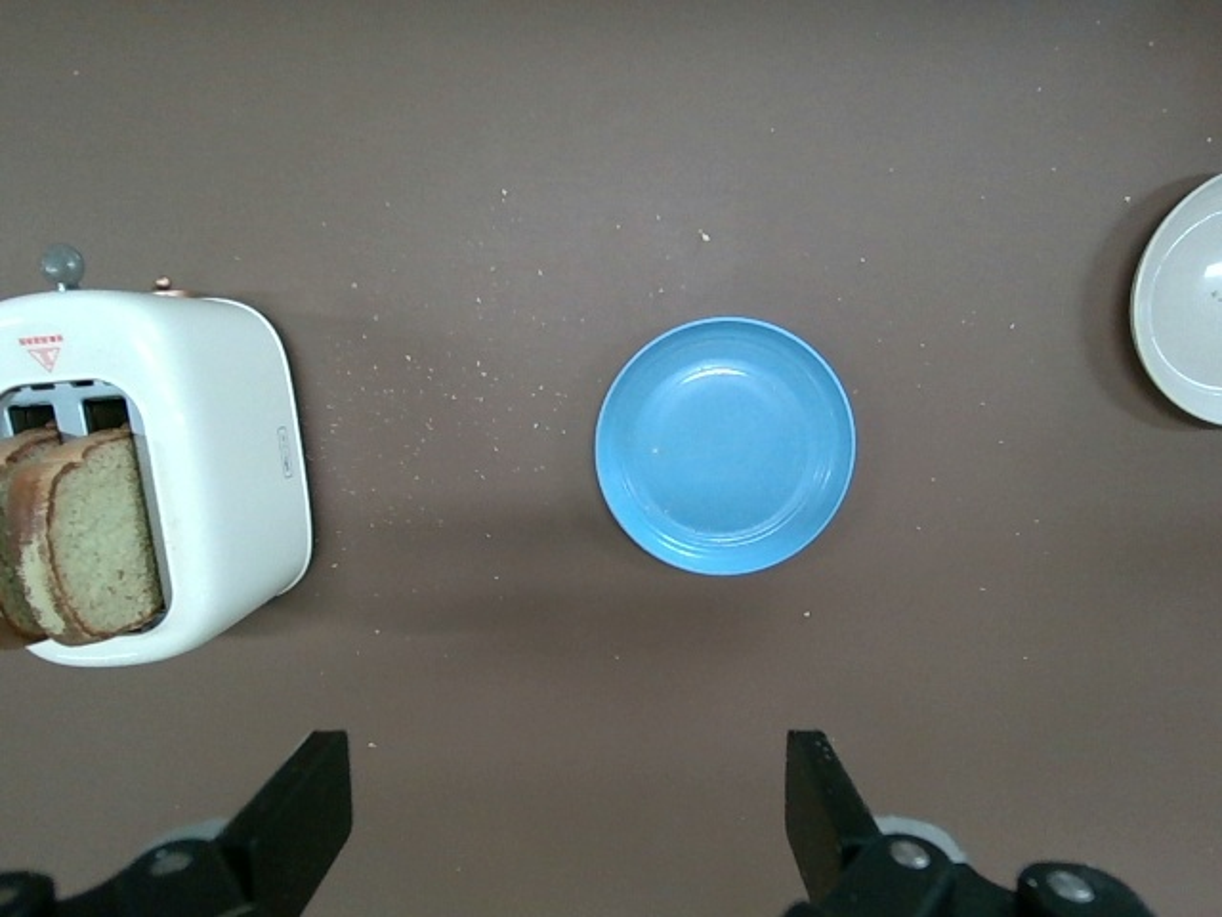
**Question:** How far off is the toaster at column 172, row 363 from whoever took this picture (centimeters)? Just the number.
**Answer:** 42.0

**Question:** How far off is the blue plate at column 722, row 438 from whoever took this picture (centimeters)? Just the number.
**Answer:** 57.7

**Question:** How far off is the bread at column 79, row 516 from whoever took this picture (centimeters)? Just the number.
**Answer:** 37.7

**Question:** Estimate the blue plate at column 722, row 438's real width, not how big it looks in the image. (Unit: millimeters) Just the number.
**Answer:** 197

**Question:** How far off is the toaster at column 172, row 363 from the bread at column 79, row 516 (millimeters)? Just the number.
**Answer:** 98

